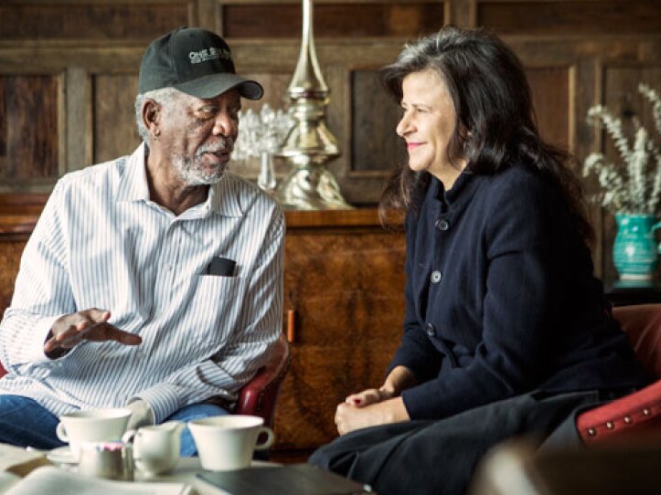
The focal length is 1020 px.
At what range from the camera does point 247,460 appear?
1.47 m

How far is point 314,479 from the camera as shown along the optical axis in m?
1.38

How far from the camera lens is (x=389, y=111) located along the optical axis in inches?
183

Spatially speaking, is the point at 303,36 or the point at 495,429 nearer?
the point at 495,429

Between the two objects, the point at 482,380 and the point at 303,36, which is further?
the point at 303,36

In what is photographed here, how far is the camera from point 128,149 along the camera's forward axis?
455 cm

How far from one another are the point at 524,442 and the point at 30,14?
361cm

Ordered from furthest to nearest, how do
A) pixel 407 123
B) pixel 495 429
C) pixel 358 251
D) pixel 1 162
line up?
1. pixel 1 162
2. pixel 358 251
3. pixel 407 123
4. pixel 495 429

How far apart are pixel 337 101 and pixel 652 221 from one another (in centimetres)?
149

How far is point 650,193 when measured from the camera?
14.5 ft

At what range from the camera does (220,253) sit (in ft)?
7.30

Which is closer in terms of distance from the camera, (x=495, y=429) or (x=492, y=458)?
(x=492, y=458)

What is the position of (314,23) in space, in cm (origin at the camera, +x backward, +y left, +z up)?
(-466, 8, 103)

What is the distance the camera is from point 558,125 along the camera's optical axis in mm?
4672

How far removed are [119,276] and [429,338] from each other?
67 cm

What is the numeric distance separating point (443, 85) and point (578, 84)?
9.48ft

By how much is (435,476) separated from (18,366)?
0.93 meters

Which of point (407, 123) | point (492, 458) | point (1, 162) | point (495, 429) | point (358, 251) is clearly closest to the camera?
point (492, 458)

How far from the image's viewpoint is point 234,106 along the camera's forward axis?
225 centimetres

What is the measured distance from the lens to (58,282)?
2.16 m

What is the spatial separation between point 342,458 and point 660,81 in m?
3.51

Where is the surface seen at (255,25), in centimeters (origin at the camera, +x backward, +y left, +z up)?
(-461, 34, 101)

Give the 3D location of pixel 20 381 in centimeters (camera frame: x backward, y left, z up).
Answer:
(-211, 65, -28)
